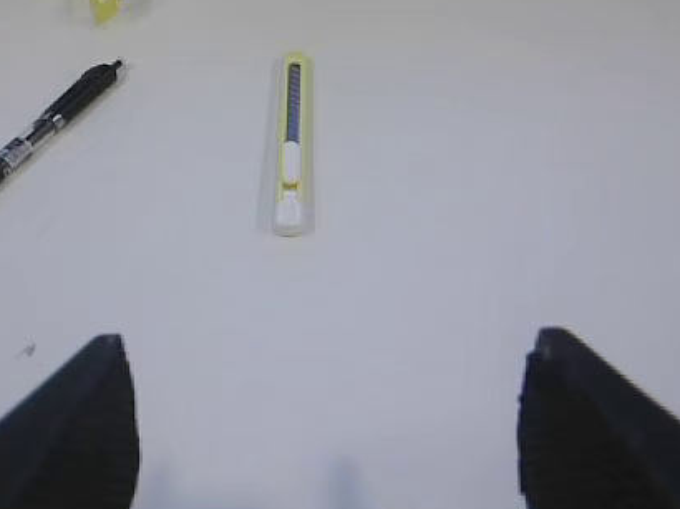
**Question:** How far across, left or right, is the yellow utility knife located at (292, 141) from the jaws? A rough figure will do. Tell me briefly.
**Answer:** 10 mm to the left or so.

**Question:** Is the yellow utility knife located at (292, 141) still farther away than 400 mm along the line the tool tip is pointing?
**Answer:** No

